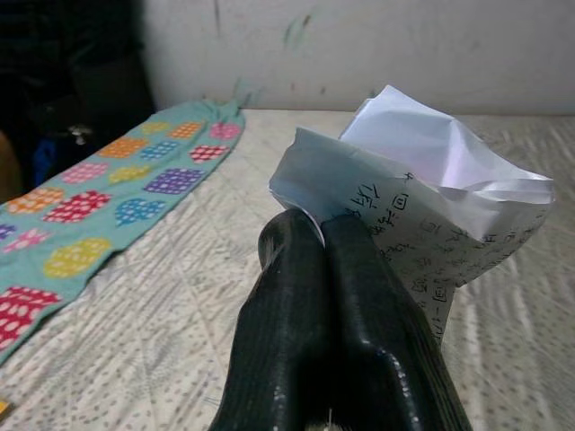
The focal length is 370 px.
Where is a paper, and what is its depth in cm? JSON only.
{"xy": [446, 208], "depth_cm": 9.6}
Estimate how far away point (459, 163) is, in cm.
10.9
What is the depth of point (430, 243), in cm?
10.3
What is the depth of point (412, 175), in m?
0.09
